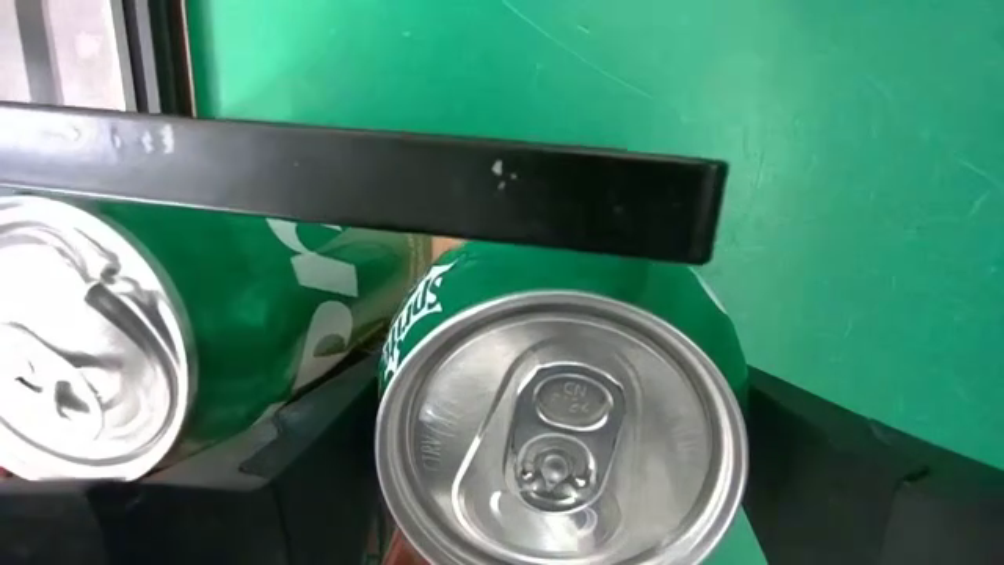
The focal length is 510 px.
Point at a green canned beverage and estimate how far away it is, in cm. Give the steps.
Position in the image: (562, 432)
Endpoints: (381, 404), (739, 404)
Size in the image = 739 - 381 = 358 px
Real size ≈ 5.0 cm
Depth = focal length × real size / size in the image = 510 × 5.0 / 358 = 7.1 cm
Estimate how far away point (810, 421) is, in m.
0.073
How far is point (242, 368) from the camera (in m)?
0.092
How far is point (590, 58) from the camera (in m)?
0.213
